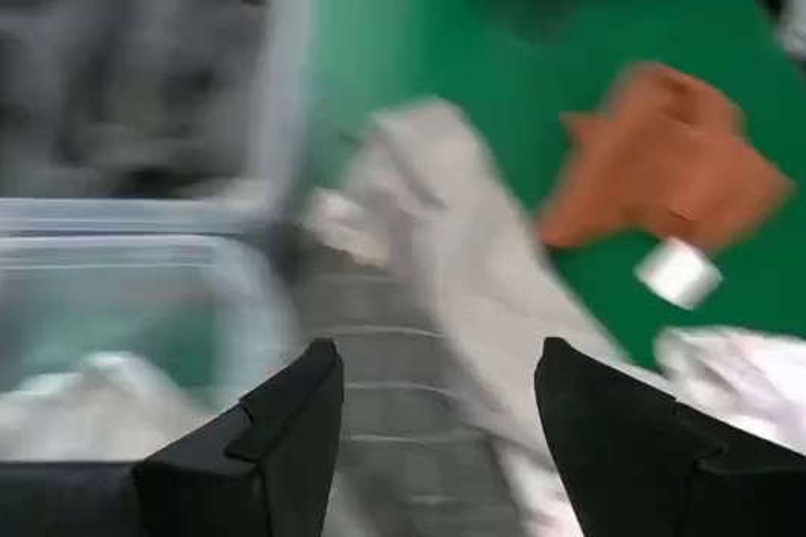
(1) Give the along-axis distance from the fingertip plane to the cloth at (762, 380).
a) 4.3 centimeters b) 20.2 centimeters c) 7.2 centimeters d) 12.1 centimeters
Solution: b)
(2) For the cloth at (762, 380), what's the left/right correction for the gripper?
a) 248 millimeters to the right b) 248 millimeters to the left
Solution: a)
